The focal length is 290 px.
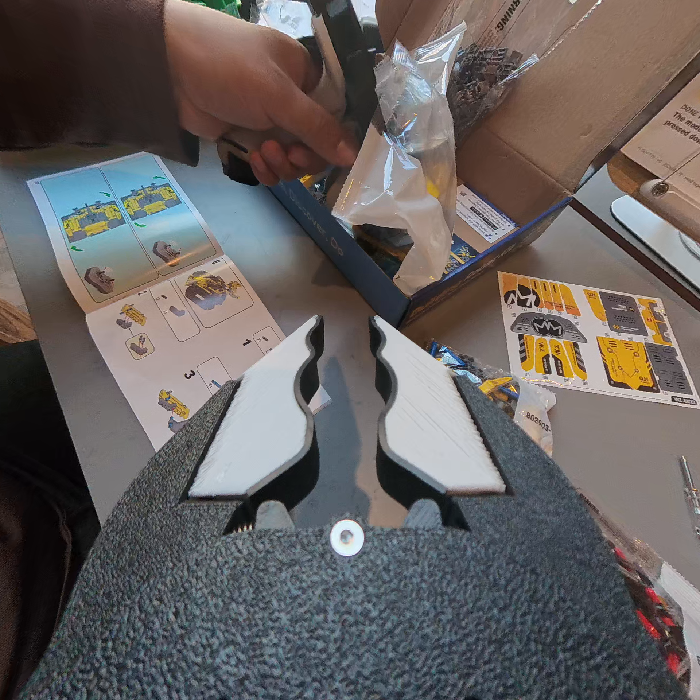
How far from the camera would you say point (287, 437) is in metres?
0.075

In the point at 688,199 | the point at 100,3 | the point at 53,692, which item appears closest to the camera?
the point at 53,692

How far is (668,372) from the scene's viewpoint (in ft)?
0.964

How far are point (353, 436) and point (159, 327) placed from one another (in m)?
0.185

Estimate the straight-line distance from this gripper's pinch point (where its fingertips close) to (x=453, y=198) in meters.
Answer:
0.178

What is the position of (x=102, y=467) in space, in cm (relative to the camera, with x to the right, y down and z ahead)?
(-17.4, 8.2, 20.7)

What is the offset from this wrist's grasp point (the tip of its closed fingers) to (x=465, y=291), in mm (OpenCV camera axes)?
(122, -47, 156)

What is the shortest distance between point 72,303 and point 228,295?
13.1cm

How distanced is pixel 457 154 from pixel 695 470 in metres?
0.402

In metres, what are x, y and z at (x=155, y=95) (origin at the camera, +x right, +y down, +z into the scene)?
(-0.129, -0.168, 0.194)

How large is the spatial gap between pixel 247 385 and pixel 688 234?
1.450ft

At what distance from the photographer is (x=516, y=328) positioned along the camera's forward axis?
29.6cm

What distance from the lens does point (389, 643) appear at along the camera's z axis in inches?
1.59

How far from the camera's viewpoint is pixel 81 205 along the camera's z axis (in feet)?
0.966

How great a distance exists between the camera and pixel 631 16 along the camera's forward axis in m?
0.253

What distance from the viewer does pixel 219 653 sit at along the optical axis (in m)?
0.039

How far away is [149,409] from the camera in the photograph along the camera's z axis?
22.3cm

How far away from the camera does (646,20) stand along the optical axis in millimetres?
249

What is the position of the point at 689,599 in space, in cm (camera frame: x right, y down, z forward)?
(24.0, 17.6, 20.8)

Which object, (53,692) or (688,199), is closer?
(53,692)

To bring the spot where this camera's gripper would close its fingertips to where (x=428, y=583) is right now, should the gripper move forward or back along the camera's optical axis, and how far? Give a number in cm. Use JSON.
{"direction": "back", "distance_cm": 10.7}

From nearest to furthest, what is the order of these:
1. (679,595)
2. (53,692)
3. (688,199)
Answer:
1. (53,692)
2. (679,595)
3. (688,199)

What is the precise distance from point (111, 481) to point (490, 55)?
507 mm

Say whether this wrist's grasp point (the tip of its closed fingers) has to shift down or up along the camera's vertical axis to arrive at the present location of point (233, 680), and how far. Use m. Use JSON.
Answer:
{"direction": "down", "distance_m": 0.056}

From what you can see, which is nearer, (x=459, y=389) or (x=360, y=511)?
(x=459, y=389)

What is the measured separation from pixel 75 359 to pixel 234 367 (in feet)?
0.408
